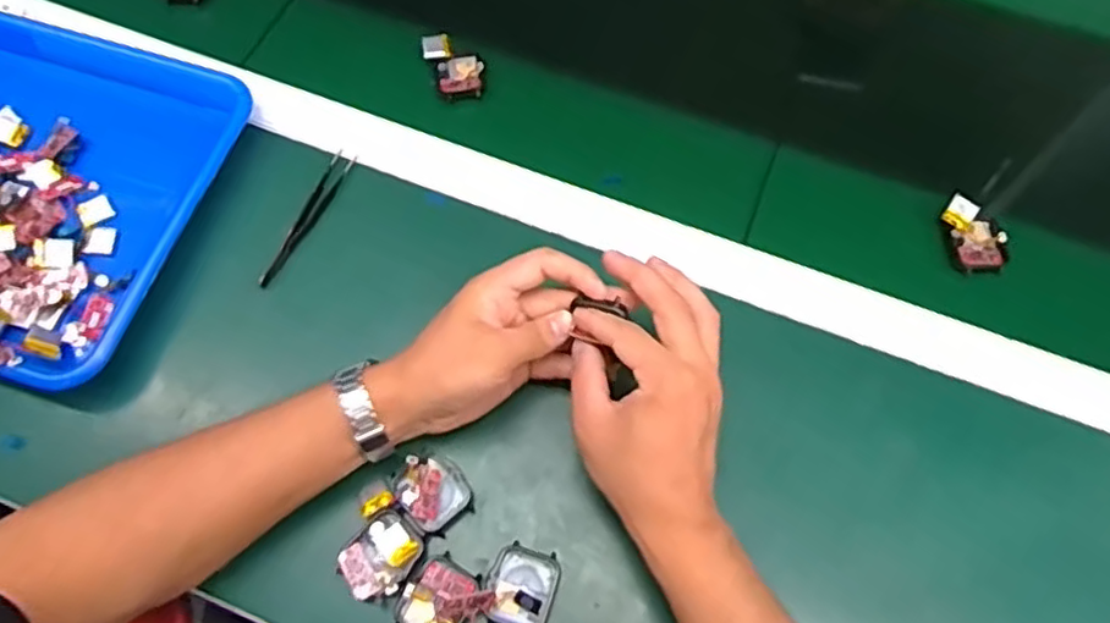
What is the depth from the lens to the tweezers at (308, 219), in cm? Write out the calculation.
Edges: (345, 157), (263, 288)
Real span across the view ≈ 10.9 cm
Span in pixels = √((345 − 263)² + (288 − 157)²) = 155 px
Focal length ≈ 760 px
Depth = focal length × real span / span in pixels = 760 × 10.9 / 155 = 53.4 cm
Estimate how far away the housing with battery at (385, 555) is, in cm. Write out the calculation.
Edges: (413, 527), (349, 591)
Real span across the view ≈ 5.3 cm
Span in pixels = √((413 − 349)² + (591 − 527)²) = 91 px
Depth = focal length × real span / span in pixels = 760 × 5.3 / 91 = 44.3 cm
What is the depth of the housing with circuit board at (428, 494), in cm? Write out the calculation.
Edges: (405, 458), (455, 518)
Real span across the view ≈ 4.8 cm
Span in pixels = √((455 − 405)² + (518 − 458)²) = 78 px
Depth = focal length × real span / span in pixels = 760 × 4.8 / 78 = 46.8 cm
